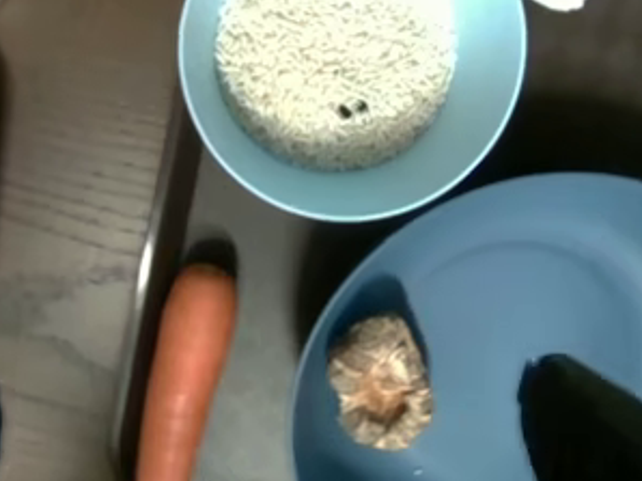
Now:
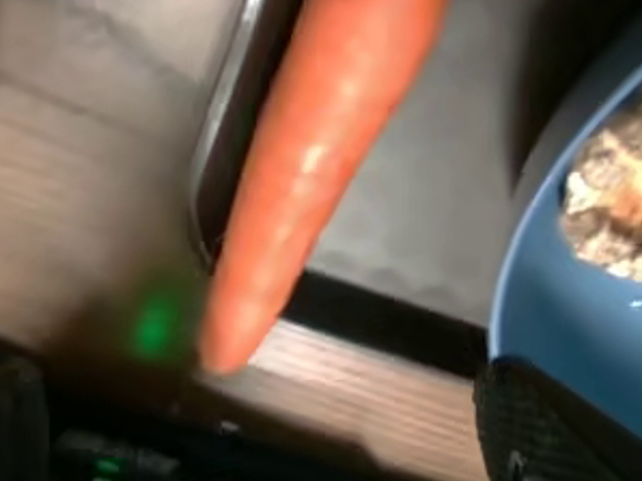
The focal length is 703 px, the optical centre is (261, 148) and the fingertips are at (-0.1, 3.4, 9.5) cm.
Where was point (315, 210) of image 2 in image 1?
[183, 436]
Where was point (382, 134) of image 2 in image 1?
[218, 384]
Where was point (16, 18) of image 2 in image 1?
out of view
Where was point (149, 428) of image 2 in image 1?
out of view
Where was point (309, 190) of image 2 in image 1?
[181, 426]
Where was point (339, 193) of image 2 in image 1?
[200, 425]
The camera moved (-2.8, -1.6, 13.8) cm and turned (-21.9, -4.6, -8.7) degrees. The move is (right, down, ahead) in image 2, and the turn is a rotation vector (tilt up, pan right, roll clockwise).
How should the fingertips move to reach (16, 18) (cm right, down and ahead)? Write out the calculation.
Match in image 1: out of view, so can't triangulate
Depth: about 18.9 cm
Right of the camera = (x - centre x) * depth / focal length = (16 - 261) * 18.9 / 703 = -6.6 cm
Down from the camera = (y - centre y) * depth / focal length = (18 - 148) * 18.9 / 703 = -3.5 cm
From the fingertips = (right, down, depth) - fingertips = (-6.6, -3.5, 18.9) - (-0.1, 3.4, 9.5) = (-6.5, -6.9, 9.4) cm
Is that point where the fingertips would close? no
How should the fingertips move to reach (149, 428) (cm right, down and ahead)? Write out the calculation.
Match in image 1: out of view, so can't triangulate
Depth: about 27.3 cm
Right of the camera = (x - centre x) * depth / focal length = (149 - 261) * 27.3 / 703 = -4.3 cm
Down from the camera = (y - centre y) * depth / focal length = (428 - 148) * 27.3 / 703 = 10.9 cm
From the fingertips = (right, down, depth) - fingertips = (-4.3, 10.9, 27.3) - (-0.1, 3.4, 9.5) = (-4.2, 7.5, 17.8) cm
Is that point where the fingertips would close? no
